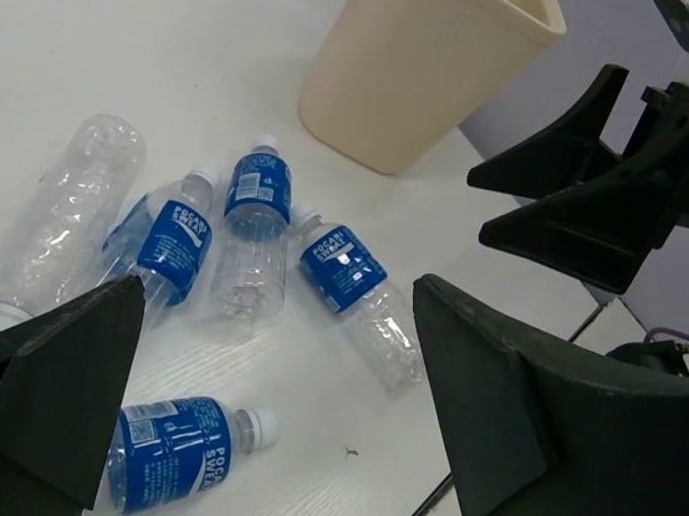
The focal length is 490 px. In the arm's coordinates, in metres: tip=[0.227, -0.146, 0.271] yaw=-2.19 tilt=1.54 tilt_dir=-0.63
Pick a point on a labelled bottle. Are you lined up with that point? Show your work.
Labelled bottle: pixel (248, 289)
Going straight down, the gripper lands at: (137, 431)
Gap right in the picture: about 0.071 m
Gap up in the picture: about 0.126 m
Picture right, in the arm's axes = (cos(yaw), sin(yaw)) = (cos(-2.19), sin(-2.19)) = (-0.580, -0.814)
Picture up, in the arm's axes = (-sin(yaw), cos(yaw)) = (0.814, -0.580)
Move = gap right * picture right + gap up * picture up = 0.071 * (-0.580, -0.814) + 0.126 * (0.814, -0.580) = (0.061, -0.131) m
Goal = tip + move = (0.227, -0.146) + (0.061, -0.131) = (0.288, -0.277) m
Length of the move = sqrt(0.061^2 + (-0.131)^2) = 0.145 m
Lined up (within 0.02 m)? 0.145 >= 0.02, so no
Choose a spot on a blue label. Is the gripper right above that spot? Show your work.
Blue label: pixel (338, 264)
Going straight down, the gripper lands at: (137, 431)
Gap right in the picture: about 0.160 m
Gap up in the picture: about 0.173 m
Picture right, in the arm's axes = (cos(yaw), sin(yaw)) = (cos(-2.19), sin(-2.19)) = (-0.580, -0.814)
Picture up, in the arm's axes = (-sin(yaw), cos(yaw)) = (0.814, -0.580)
Move = gap right * picture right + gap up * picture up = 0.160 * (-0.580, -0.814) + 0.173 * (0.814, -0.580) = (0.048, -0.231) m
Goal = tip + move = (0.227, -0.146) + (0.048, -0.231) = (0.275, -0.377) m
Length of the move = sqrt(0.048^2 + (-0.231)^2) = 0.236 m
Lined up (within 0.02 m)? 0.236 >= 0.02, so no
